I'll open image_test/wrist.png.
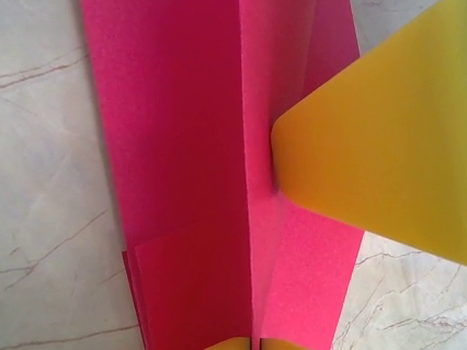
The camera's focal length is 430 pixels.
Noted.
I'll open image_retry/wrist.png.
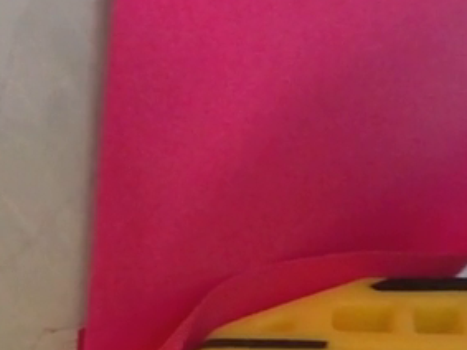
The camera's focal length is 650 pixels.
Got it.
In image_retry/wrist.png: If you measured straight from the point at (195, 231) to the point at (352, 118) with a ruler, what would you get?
about 3.6 centimeters
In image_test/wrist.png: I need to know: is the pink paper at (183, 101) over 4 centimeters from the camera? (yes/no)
yes
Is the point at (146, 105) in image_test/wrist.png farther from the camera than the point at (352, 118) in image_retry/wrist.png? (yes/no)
no
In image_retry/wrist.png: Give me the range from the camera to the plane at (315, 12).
about 10.1 centimeters
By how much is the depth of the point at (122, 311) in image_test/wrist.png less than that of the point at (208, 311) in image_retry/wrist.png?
2.6 centimeters
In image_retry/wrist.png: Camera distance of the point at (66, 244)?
about 8.7 centimeters
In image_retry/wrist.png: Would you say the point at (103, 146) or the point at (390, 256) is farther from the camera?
the point at (390, 256)
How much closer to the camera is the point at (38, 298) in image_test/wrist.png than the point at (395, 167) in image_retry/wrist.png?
5.6 centimeters
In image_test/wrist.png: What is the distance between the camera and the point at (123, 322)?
about 8.1 centimeters
